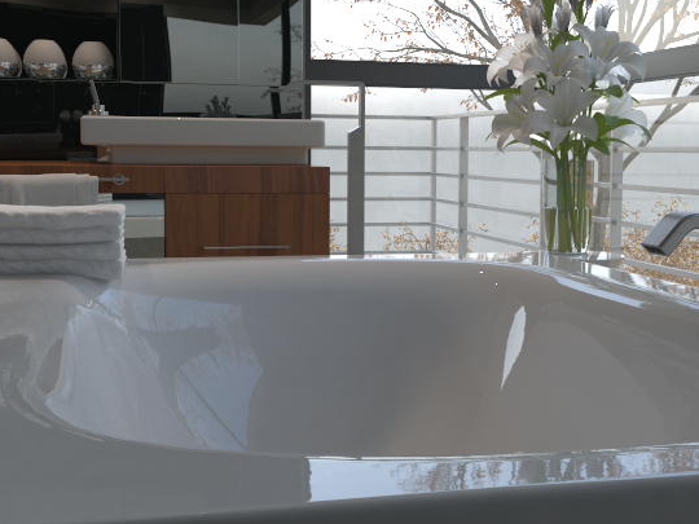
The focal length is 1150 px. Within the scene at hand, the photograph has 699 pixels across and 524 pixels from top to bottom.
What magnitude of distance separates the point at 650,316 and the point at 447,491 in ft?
3.96

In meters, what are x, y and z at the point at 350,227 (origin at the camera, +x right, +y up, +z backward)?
(0.00, 0.12, -3.86)

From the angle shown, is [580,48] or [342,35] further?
[342,35]

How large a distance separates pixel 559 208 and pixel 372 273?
666 millimetres

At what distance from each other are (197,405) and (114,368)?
251mm

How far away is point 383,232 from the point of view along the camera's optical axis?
657cm

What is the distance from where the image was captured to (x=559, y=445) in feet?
6.93

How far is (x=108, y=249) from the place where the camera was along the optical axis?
237 centimetres

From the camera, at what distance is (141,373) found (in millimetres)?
2363

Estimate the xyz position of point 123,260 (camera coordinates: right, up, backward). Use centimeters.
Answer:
(-47, 0, -245)

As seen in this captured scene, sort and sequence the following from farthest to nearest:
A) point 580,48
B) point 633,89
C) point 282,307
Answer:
point 633,89, point 580,48, point 282,307

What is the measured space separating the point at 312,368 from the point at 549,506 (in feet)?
5.71

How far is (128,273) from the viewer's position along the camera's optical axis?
8.17 feet

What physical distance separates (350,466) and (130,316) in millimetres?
1535

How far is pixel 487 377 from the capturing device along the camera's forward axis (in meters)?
2.47

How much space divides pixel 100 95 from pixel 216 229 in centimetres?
72

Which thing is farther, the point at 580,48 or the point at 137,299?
the point at 580,48

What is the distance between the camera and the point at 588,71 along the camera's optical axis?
2989 mm

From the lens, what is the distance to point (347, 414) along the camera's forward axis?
2558 mm

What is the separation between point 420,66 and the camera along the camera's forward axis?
417 centimetres

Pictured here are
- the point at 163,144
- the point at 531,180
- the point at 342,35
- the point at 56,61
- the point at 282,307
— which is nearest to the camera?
the point at 282,307

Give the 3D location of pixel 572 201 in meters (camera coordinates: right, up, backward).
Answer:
(0.60, 0.16, -3.04)
